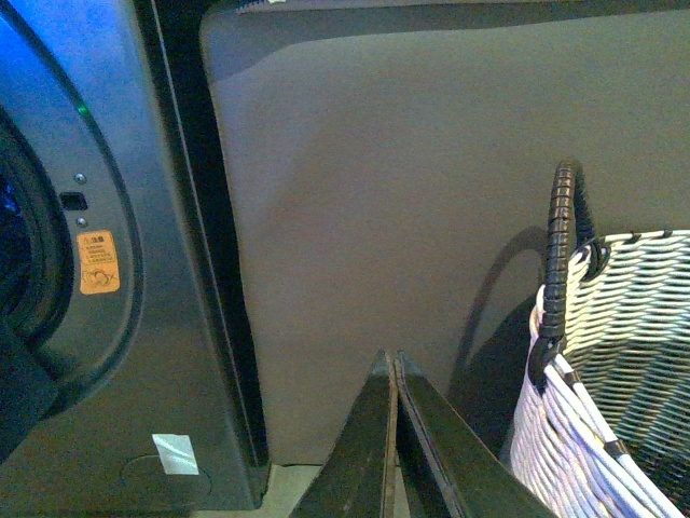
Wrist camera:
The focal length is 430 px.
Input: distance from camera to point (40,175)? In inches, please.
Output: 13.6
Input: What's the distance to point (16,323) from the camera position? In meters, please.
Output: 0.409
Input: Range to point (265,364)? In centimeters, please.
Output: 47.0
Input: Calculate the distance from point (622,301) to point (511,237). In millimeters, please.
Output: 120
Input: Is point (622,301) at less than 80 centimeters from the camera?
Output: yes
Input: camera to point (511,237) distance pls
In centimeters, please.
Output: 37.5
